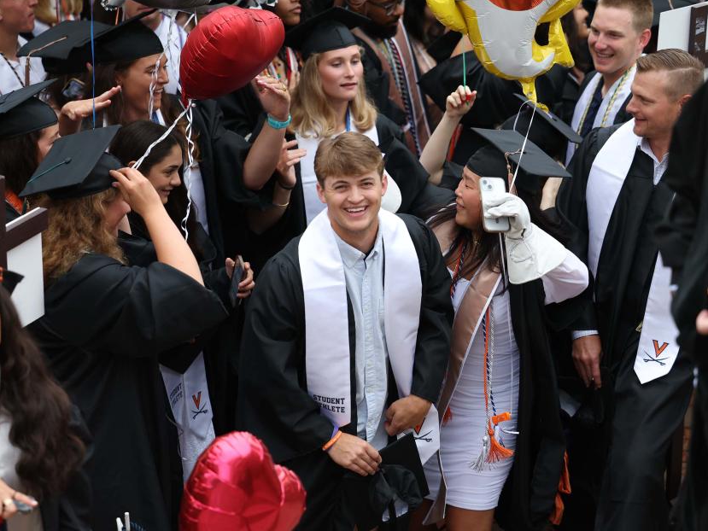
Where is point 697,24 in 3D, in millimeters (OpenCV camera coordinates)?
(1614, -1134, 10315)

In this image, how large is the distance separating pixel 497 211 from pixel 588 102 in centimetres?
389

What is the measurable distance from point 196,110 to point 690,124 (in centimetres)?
425

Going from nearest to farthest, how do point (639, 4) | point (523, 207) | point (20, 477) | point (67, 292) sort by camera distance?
1. point (20, 477)
2. point (67, 292)
3. point (523, 207)
4. point (639, 4)

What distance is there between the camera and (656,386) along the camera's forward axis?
8.92 m

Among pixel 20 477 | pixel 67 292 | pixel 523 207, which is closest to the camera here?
pixel 20 477

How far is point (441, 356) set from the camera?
8669 millimetres

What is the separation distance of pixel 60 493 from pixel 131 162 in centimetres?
234

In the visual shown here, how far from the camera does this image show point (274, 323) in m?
8.21

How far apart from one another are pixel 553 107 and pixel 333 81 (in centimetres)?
304

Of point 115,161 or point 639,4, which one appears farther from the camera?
point 639,4

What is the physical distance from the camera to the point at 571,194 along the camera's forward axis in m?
9.92

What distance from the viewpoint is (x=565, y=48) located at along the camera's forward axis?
10.6m

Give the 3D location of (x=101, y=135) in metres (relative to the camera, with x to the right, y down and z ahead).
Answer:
(-0.88, -0.45, 7.65)

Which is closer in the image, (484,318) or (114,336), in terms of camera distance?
(114,336)

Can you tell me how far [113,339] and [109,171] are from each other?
618 millimetres

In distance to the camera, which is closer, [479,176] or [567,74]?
[479,176]

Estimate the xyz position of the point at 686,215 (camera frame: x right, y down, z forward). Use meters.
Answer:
(0.94, -0.14, 6.21)

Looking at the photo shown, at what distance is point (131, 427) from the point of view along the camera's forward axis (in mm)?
7761

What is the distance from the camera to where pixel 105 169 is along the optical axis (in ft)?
24.7

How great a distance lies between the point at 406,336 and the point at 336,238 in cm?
48

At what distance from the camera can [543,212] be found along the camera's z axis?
9462 mm

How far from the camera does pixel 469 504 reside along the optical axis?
9114 millimetres
